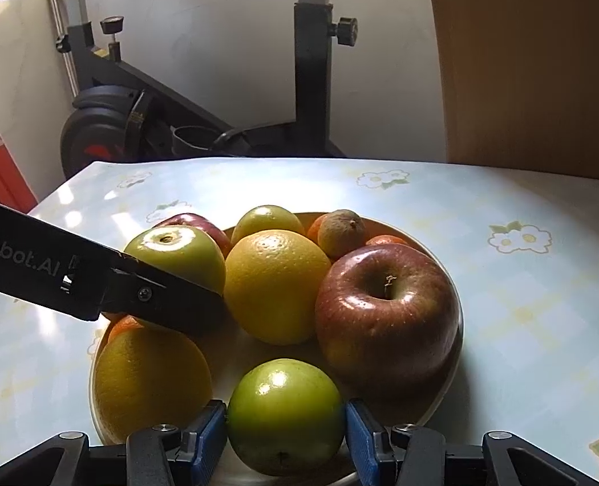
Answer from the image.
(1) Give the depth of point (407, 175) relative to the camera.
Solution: 36.9 centimetres
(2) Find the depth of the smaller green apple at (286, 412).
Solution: 11.8 centimetres
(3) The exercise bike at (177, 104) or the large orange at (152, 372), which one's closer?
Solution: the large orange
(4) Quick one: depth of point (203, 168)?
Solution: 48.2 centimetres
